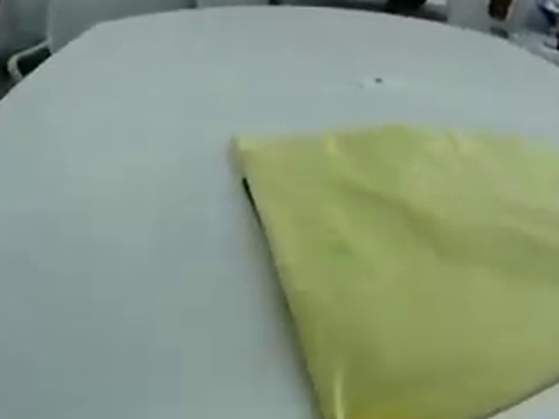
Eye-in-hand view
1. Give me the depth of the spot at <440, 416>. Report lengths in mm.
112 mm
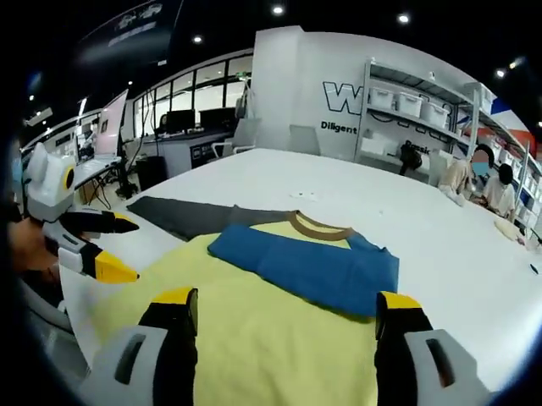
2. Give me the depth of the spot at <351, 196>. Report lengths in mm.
502 mm
